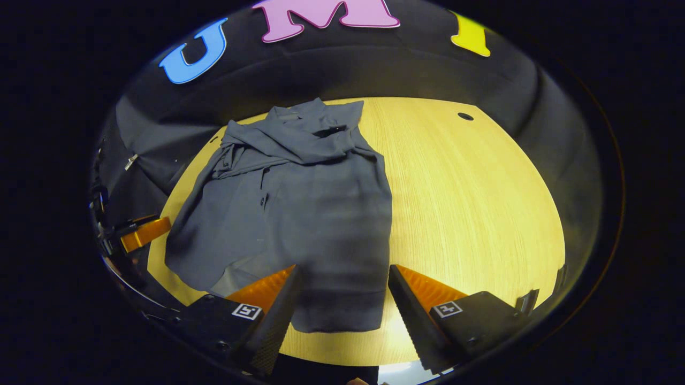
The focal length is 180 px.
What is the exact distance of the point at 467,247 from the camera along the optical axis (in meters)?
0.19

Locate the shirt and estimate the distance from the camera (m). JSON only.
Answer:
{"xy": [330, 221], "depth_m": 0.245}

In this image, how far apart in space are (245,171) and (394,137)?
35.2cm

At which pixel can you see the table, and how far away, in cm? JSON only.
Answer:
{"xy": [471, 187], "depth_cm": 25.0}

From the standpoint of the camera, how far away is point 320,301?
0.17 meters

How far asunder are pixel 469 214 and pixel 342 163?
24.4 cm

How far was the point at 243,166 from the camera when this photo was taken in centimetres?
36.0

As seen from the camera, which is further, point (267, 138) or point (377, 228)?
point (267, 138)

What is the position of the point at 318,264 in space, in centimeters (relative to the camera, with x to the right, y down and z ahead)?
(-3.3, 10.0, 20.7)

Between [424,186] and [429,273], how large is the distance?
158mm

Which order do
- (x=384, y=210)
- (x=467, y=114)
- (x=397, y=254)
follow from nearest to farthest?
(x=397, y=254) → (x=384, y=210) → (x=467, y=114)

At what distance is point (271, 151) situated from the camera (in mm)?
355

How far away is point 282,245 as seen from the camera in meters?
0.23

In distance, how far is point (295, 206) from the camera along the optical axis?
0.885 feet

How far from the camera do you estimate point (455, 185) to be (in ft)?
0.85

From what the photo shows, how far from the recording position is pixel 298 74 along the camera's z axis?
1.292 ft

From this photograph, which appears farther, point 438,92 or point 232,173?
point 438,92

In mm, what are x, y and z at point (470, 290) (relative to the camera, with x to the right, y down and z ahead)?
(172, 144, 153)

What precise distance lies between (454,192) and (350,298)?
243 millimetres
